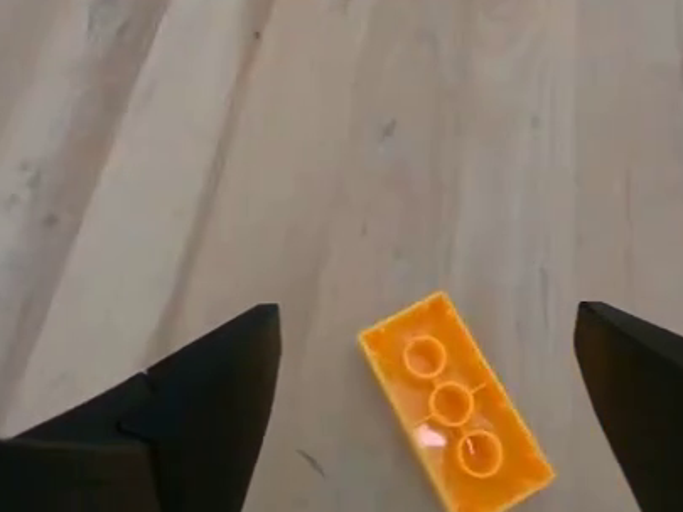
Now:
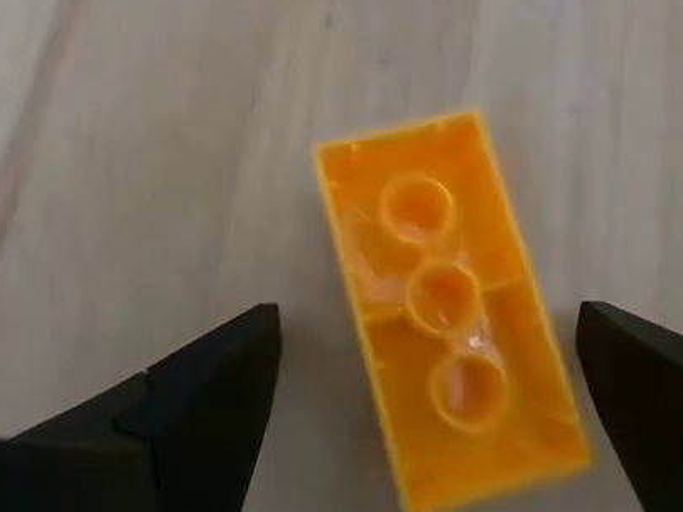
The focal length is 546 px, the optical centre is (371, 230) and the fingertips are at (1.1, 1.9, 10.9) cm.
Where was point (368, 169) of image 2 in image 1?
[392, 339]
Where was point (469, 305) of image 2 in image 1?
[467, 406]
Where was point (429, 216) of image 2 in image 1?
[432, 358]
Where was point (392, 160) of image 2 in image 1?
[403, 330]
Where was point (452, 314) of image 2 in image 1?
[459, 413]
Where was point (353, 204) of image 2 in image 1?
[387, 360]
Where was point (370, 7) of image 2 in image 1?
[389, 220]
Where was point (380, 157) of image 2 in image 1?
[396, 330]
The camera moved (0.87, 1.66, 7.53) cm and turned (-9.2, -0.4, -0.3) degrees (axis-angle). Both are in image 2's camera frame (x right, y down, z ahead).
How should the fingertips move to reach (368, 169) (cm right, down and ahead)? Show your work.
Match in image 1: (392, 339)
Lens distortion: small
With the camera's turn undone = (392, 339) rotated by (9.2, 0.4, 0.3) degrees = (395, 250)
Parallax in y = 250 - 169 = 81 px
Pixels from centre = 250 - 230 = 20 px
Depth = (focal length × move down - pixels from centre × move ahead) / parallax = (546 × 1.66 - 20 × 7.53) / 81 = (906.36 - 150.6) / 81 = 755.76 / 81 = 9.3 cm
Right of the camera = (x - centre x) × depth / focal length = (368 - 371) × 9.3 / 546 = -0.1 cm
Down from the camera = (y - centre y) × depth / focal length = (169 - 230) × 9.3 / 546 = -1.0 cm
Offset = (right, down, depth) - fingertips = (-0.1, -1.0, 9.3) - (1.1, 1.9, 10.9) = (-1.2, -2.9, -1.6) cm
Between the fingers? no
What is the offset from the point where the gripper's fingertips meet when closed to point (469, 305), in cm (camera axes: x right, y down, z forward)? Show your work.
Match in image 1: (467, 406)
Lens distortion: small
With the camera's turn undone = (467, 406) rotated by (9.2, 0.4, 0.3) degrees = (467, 314)
Parallax in y = 314 - 305 = 9 px, too small to triangulate
Depth ≈ 9.2 cm
Right of the camera = (x - centre x) × depth / focal length = (469 - 371) × 9.2 / 546 = 1.7 cm
Down from the camera = (y - centre y) × depth / focal length = (305 - 230) × 9.2 / 546 = 1.3 cm
Offset = (right, down, depth) - fingertips = (1.7, 1.3, 9.2) - (1.1, 1.9, 10.9) = (0.6, -0.6, -1.7) cm
Between the fingers? maybe
